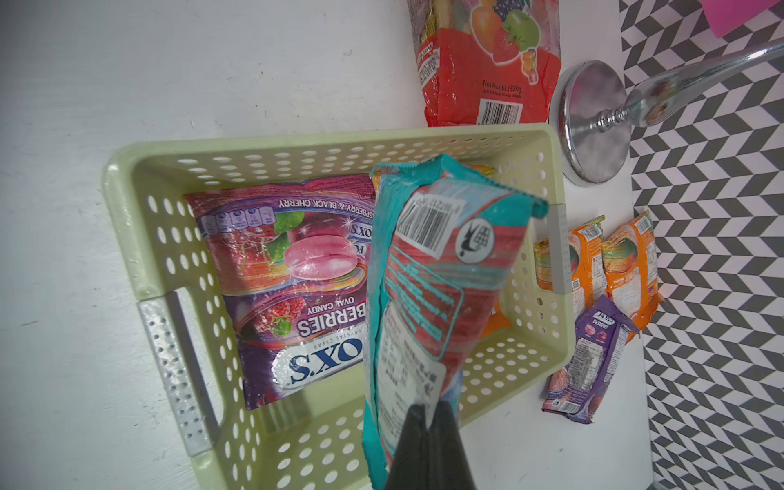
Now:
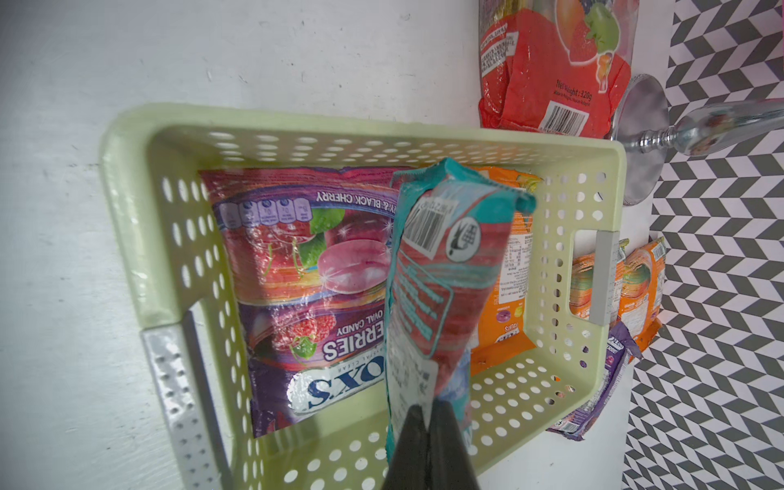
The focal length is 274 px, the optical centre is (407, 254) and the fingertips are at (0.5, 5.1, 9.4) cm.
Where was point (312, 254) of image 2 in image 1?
[278, 250]
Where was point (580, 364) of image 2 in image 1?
[553, 334]
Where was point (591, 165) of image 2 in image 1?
[530, 148]
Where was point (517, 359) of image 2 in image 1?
[497, 338]
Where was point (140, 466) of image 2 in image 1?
[161, 441]
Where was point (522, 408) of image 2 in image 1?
[496, 378]
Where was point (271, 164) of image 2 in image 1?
[242, 184]
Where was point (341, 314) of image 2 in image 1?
[309, 296]
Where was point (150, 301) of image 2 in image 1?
[142, 280]
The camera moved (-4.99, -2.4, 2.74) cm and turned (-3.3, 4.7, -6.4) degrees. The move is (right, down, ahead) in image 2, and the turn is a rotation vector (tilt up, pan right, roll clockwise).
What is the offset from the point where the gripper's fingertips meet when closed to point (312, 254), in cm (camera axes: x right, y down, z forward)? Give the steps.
Match in image 1: (278, 250)
Lens distortion: small
Corrected for the turn = (278, 250) rotated by (3.3, -4.7, 6.4) degrees = (251, 217)
Shift in x = 251 - 312 = -61 px
Pixels from centre = 251 - 407 = -156 px
Depth = (focal length * move right - pixels from centre * move ahead) / shift = (274 * (-4.99) - (-156) * 2.74) / (-61) = (-1367.26 - (-427.44)) / (-61) = -939.82 / (-61) = 15.4 cm
Right of the camera = (x - centre x) * depth / focal length = (312 - 407) * 15.4 / 274 = -5.3 cm
Down from the camera = (y - centre y) * depth / focal length = (254 - 254) * 15.4 / 274 = 0.0 cm
Offset = (right, down, depth) - fingertips = (-5.3, 0.0, 15.4) - (0.5, 5.1, 9.4) = (-5.8, -5.1, 6.0) cm
Between the fingers? no
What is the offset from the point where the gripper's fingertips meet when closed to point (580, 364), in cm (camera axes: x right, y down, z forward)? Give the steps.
Match in image 1: (553, 334)
Lens distortion: small
Corrected for the turn = (553, 334) rotated by (3.3, -4.7, 6.4) degrees = (515, 328)
Shift in x = 515 - 580 = -65 px
Pixels from centre = 515 - 407 = 108 px
Depth = (focal length * move right - pixels from centre * move ahead) / shift = (274 * (-4.99) - 108 * 2.74) / (-65) = (-1367.26 - 295.92) / (-65) = -1663.18 / (-65) = 25.6 cm
Right of the camera: about 16.1 cm
Down from the camera: about 9.6 cm
Offset = (right, down, depth) - fingertips = (16.1, 9.6, 25.6) - (0.5, 5.1, 9.4) = (15.6, 4.5, 16.2) cm
Between the fingers? no
